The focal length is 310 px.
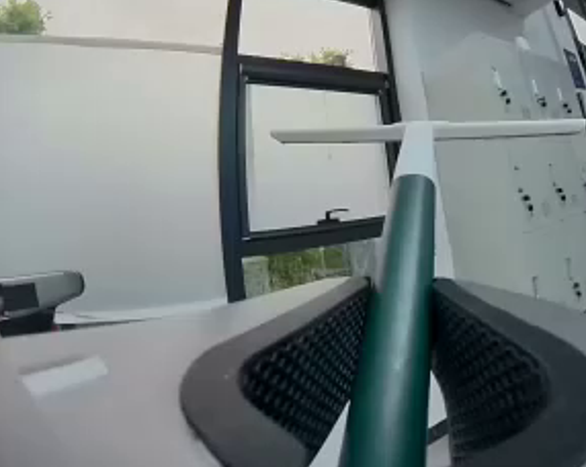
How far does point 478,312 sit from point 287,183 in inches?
56.40

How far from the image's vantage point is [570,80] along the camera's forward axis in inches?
41.15

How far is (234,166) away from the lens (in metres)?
1.314

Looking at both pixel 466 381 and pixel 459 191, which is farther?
pixel 459 191

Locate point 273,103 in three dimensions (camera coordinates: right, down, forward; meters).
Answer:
(-0.120, -0.616, 1.462)

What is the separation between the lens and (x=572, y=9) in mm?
2121

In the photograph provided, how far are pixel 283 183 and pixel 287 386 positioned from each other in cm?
142.4

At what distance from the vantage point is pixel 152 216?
1.308 m

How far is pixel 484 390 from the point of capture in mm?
74

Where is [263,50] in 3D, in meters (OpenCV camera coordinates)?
(-0.199, -0.884, 1.416)

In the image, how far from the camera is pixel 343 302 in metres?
0.099

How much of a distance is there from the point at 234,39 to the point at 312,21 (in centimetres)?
51.2

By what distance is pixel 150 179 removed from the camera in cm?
130.3

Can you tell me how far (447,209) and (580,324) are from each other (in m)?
1.372

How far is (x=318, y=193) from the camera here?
4.999 ft

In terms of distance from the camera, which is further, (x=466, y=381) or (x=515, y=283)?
(x=515, y=283)

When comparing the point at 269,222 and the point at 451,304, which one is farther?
the point at 269,222
